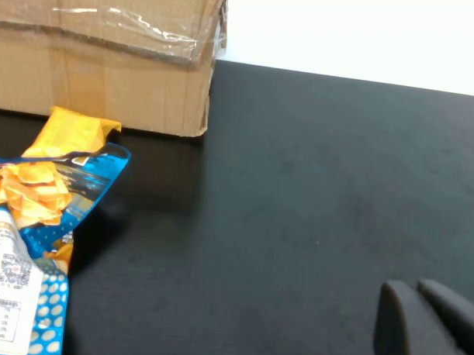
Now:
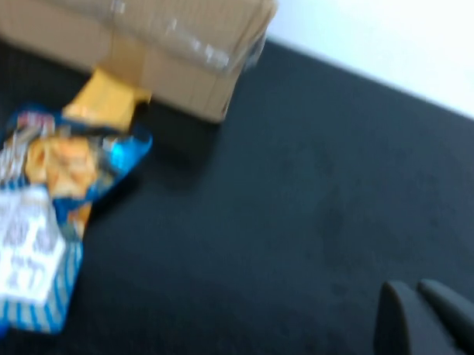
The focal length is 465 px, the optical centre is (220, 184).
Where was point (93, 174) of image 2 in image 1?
[66, 195]
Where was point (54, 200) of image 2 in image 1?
[22, 230]
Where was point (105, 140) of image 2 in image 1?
[74, 162]
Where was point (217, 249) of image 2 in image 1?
[238, 260]
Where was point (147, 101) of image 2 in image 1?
[118, 130]
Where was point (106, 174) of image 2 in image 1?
[83, 194]
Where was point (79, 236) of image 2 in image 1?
[62, 271]
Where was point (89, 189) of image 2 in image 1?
[64, 212]
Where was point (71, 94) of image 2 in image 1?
[30, 139]
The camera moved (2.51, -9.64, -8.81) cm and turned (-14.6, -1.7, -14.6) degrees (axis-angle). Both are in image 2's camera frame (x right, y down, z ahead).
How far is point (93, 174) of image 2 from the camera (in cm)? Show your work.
Match in image 1: (66, 195)
Lens distortion: small
Corrected for the turn = (66, 195) rotated by (14.6, 1.7, 14.6) degrees = (93, 37)
Parallax in y = 37 - 174 = -137 px
Pixels from centre = 37 - 184 = -147 px
Depth = (focal length * move down - pixels from centre * move ahead) / parallax = (465 * (-9.64) - (-147) * (-8.81)) / (-137) = (-4482.6 - 1295.07) / (-137) = -5777.67 / (-137) = 42.2 cm
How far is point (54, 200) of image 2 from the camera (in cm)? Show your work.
Match in image 1: (22, 230)
Lens distortion: small
Corrected for the turn = (22, 230) rotated by (14.6, 1.7, 14.6) degrees = (44, 62)
Parallax in y = 62 - 200 = -138 px
Pixels from centre = 62 - 184 = -122 px
Depth = (focal length * move down - pixels from centre * move ahead) / parallax = (465 * (-9.64) - (-122) * (-8.81)) / (-138) = (-4482.6 - 1074.82) / (-138) = -5557.42 / (-138) = 40.3 cm
